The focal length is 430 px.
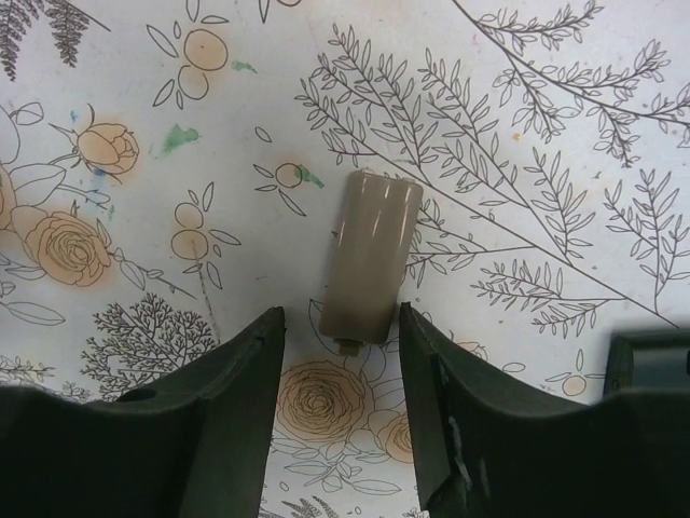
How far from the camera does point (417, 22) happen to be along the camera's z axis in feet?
0.392

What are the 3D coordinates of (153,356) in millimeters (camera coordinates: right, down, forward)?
(-72, 35, 159)

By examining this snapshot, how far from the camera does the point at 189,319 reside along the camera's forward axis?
0.504 feet

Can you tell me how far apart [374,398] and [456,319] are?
0.147 ft

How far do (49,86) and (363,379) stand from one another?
14.2 cm

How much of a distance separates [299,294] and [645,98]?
124mm

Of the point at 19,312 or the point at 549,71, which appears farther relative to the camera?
the point at 19,312

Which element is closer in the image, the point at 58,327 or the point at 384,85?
the point at 384,85

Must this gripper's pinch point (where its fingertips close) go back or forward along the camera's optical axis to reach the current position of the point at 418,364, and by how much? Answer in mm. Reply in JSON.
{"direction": "back", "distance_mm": 38}

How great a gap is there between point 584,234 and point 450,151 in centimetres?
5.4

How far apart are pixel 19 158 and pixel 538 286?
177mm

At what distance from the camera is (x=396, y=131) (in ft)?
0.426

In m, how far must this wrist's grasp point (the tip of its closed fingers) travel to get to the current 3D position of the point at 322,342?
0.014

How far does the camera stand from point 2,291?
0.151m

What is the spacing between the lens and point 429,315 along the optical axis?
151mm

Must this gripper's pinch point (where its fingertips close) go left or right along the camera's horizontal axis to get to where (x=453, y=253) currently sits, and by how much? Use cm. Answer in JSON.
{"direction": "right", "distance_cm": 3.8}

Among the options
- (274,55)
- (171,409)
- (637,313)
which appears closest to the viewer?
(171,409)

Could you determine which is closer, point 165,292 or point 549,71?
point 549,71

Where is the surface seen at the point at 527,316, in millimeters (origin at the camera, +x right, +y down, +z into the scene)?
(65, 19, 151)

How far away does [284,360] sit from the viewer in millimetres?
159

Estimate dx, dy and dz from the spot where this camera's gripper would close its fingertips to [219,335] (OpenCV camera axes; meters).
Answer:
(-0.045, 0.007, 0.006)

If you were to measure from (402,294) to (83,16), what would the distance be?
0.129 m

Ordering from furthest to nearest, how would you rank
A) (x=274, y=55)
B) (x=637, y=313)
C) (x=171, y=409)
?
(x=637, y=313) > (x=274, y=55) > (x=171, y=409)

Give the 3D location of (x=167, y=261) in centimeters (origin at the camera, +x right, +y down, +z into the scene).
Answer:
(-6.1, -0.1, 14.6)

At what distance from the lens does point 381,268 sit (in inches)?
5.55

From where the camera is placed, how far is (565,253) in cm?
14.3

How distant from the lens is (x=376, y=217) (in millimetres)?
136
